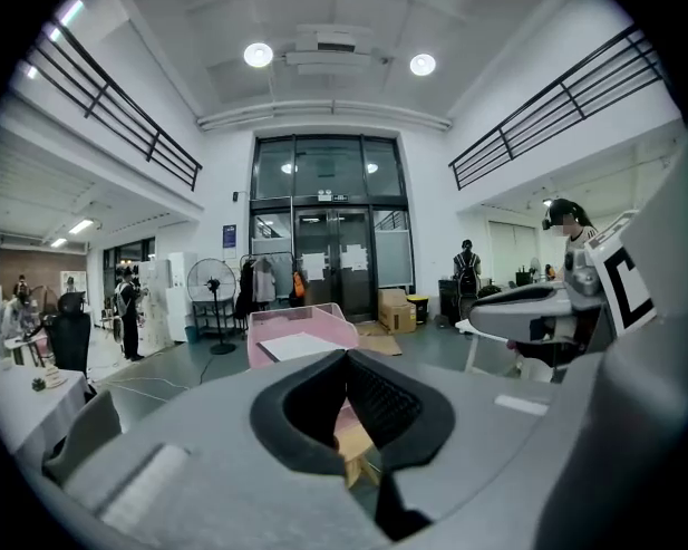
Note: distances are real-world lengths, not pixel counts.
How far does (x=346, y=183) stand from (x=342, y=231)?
113.2 centimetres

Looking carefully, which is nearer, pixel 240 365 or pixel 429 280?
pixel 240 365

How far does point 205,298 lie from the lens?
241.7 centimetres

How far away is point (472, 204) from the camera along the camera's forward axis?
2976 mm

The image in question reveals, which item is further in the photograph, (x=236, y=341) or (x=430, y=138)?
(x=430, y=138)

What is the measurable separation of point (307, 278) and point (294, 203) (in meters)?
1.56

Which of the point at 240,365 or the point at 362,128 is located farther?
the point at 362,128

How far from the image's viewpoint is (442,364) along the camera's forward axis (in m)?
1.65

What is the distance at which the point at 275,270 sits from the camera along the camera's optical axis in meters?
3.11

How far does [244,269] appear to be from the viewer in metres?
2.65

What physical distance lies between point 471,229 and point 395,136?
3023mm

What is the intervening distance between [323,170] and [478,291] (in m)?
3.81

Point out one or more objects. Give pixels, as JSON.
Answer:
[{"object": "organizer", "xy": [312, 319]}]

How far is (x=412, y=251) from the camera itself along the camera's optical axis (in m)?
3.59

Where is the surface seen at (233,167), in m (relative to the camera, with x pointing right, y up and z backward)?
(-2.327, 2.242, -2.757)

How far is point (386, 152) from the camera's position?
11.673 ft

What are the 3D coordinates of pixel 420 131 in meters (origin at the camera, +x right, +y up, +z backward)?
(2.011, 3.704, -3.268)

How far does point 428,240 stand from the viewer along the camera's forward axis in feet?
10.87
